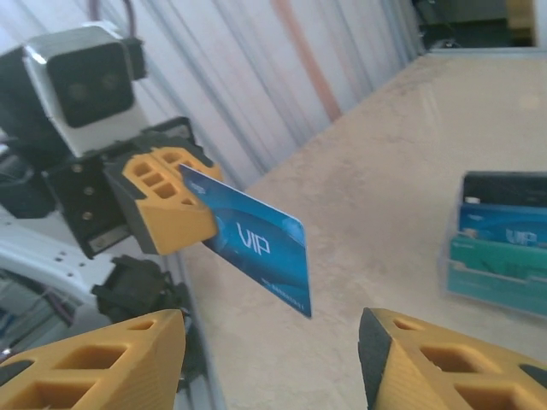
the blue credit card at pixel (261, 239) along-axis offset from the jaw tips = 56 mm
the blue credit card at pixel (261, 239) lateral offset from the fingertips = left 6 mm
